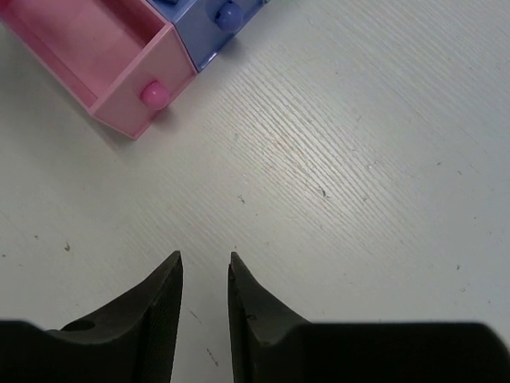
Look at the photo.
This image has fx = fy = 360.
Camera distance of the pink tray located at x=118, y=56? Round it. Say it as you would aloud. Twenty-nine centimetres
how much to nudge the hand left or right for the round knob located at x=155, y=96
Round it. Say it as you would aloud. Four centimetres left
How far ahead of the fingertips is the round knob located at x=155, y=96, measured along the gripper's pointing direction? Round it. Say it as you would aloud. Fourteen centimetres
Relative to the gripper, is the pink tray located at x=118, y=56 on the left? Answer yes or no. Yes
